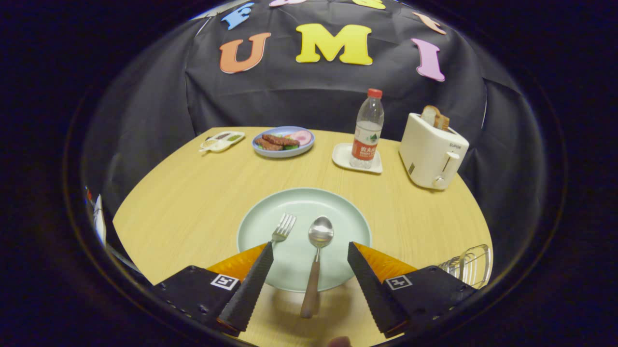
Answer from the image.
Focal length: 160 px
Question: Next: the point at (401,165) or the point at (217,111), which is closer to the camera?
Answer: The point at (401,165).

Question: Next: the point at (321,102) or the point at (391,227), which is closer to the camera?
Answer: The point at (391,227).

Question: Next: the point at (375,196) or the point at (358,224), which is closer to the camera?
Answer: The point at (358,224).

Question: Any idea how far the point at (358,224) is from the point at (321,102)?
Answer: About 62.6 centimeters.

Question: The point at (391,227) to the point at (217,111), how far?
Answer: About 101.5 centimeters.

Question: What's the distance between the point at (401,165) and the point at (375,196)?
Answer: About 19.6 centimeters.

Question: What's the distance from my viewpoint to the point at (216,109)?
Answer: About 70.4 centimeters.

